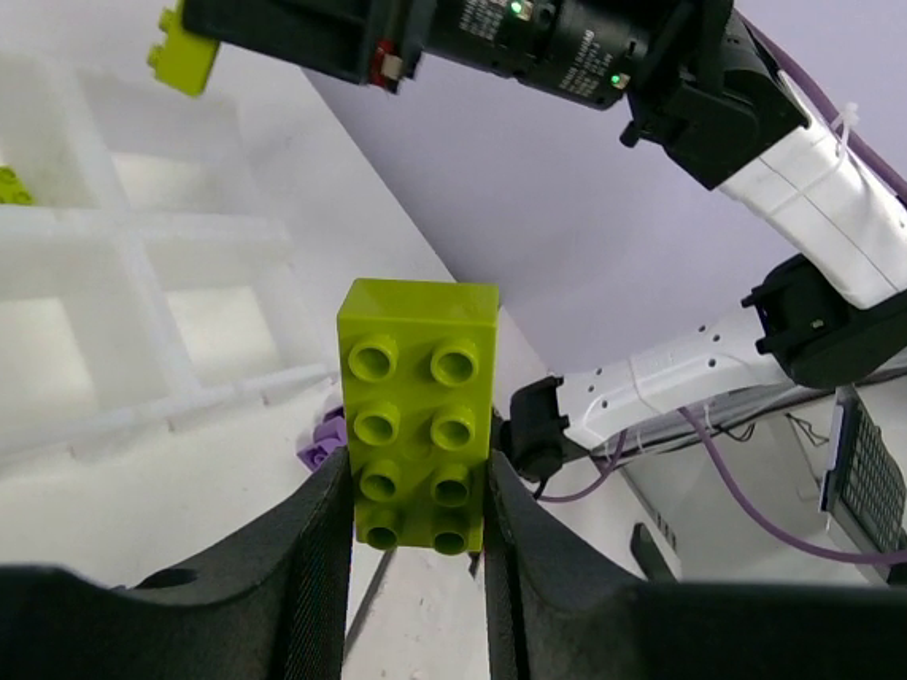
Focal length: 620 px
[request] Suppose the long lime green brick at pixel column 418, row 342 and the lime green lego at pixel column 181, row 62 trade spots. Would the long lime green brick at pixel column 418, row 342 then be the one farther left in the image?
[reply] yes
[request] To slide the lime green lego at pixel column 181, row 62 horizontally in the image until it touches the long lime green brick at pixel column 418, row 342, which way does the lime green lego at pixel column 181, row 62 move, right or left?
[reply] right
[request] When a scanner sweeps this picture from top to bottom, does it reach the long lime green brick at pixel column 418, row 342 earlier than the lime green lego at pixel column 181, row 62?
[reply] no
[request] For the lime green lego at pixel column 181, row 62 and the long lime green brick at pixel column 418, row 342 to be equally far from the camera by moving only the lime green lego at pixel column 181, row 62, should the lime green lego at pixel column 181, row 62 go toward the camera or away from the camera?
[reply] toward the camera
